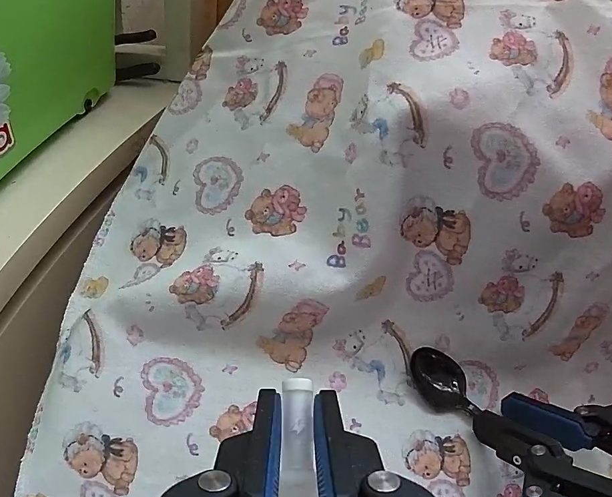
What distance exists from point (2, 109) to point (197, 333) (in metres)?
0.210

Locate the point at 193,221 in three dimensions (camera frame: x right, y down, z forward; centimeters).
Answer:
(-6.6, -1.7, 23.4)

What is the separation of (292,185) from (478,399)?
0.525 feet

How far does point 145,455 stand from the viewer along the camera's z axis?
163 millimetres

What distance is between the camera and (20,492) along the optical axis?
13.5 centimetres

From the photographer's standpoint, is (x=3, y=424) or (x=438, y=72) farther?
(x=3, y=424)

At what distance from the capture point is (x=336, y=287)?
19.6 cm

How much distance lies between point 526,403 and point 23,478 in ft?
0.850

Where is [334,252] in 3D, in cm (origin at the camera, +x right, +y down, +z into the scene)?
(1.4, 0.2, 20.3)

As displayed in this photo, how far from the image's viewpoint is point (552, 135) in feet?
0.529

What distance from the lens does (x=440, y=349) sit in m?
0.217

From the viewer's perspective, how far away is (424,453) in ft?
0.600

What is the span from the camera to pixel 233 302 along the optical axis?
196 millimetres

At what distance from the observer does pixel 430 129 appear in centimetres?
17.8

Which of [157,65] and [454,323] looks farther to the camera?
[157,65]

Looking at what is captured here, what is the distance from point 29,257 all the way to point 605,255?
33.9cm

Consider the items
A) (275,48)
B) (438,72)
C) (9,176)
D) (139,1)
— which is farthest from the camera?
(139,1)

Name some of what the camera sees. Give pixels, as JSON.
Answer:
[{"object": "small clear plastic tube", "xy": [295, 451]}]
